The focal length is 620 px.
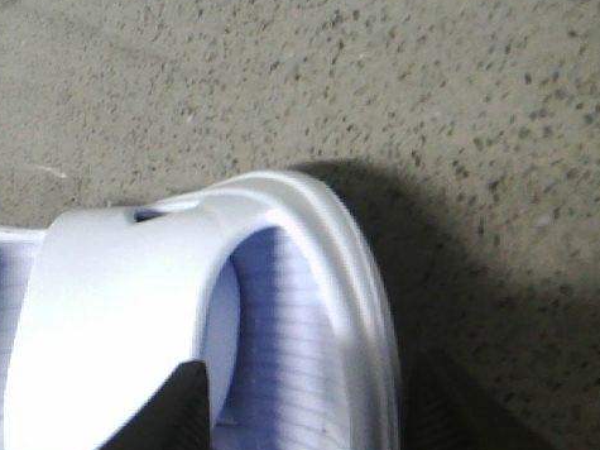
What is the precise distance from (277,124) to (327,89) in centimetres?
2.4

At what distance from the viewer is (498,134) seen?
153mm

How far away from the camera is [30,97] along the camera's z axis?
0.373 metres

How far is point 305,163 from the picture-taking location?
20.0 cm

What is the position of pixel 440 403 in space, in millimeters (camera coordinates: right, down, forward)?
(21, 27, 94)

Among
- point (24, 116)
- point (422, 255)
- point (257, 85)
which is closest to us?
point (422, 255)

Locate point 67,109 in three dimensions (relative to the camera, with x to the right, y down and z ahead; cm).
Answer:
(-12.4, -6.2, 33.4)

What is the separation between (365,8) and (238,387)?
0.118m

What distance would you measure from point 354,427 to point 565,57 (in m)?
0.096

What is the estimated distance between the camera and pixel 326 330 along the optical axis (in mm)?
146

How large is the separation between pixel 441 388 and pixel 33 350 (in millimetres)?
123

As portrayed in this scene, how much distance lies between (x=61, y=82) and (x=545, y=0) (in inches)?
10.81

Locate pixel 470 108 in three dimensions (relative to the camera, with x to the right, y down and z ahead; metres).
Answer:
(0.044, -0.030, 0.159)

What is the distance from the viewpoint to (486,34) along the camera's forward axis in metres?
0.159

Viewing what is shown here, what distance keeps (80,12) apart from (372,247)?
0.245m

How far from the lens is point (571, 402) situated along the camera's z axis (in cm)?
13.2

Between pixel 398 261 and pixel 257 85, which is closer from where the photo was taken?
pixel 398 261

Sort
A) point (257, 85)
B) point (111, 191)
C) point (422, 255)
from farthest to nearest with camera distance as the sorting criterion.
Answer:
point (111, 191) → point (257, 85) → point (422, 255)

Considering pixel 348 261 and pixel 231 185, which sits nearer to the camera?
pixel 348 261

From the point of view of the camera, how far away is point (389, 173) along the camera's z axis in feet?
0.574

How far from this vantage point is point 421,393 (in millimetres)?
102

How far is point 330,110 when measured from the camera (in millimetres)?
195

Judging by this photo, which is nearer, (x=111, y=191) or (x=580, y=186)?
(x=580, y=186)
